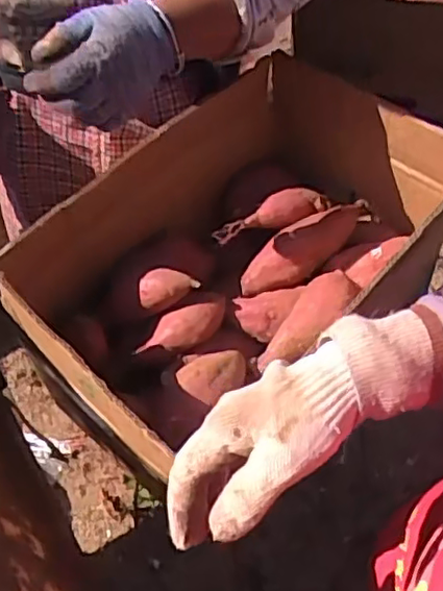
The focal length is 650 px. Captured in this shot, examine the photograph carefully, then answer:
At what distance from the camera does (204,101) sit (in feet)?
2.39

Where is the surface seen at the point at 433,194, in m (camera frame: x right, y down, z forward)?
(0.233, -0.110, 0.720)

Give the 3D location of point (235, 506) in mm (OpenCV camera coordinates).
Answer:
(8, 118, 361)

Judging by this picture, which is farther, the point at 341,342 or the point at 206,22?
the point at 206,22

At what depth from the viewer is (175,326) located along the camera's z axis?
0.69 metres

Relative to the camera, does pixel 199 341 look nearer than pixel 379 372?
No

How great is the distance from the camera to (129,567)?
1218 mm

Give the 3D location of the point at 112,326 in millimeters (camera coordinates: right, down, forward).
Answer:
(-119, 35, 712)

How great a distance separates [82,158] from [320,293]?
319 millimetres

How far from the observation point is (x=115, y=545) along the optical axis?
4.116ft

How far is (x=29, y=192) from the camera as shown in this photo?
81.9 centimetres

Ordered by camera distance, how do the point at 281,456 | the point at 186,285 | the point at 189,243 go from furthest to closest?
the point at 189,243 > the point at 186,285 > the point at 281,456

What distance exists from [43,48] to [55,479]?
98.1 centimetres

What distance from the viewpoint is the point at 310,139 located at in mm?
828

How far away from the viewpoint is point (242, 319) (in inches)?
28.71

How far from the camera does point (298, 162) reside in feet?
2.78

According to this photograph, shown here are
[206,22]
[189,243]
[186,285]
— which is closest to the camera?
[206,22]

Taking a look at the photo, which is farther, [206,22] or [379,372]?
[206,22]

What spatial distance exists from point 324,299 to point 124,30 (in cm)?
32.4

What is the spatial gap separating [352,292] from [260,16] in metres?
0.29

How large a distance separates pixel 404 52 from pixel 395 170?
26.0 centimetres

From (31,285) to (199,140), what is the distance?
0.849ft

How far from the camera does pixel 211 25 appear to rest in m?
0.60
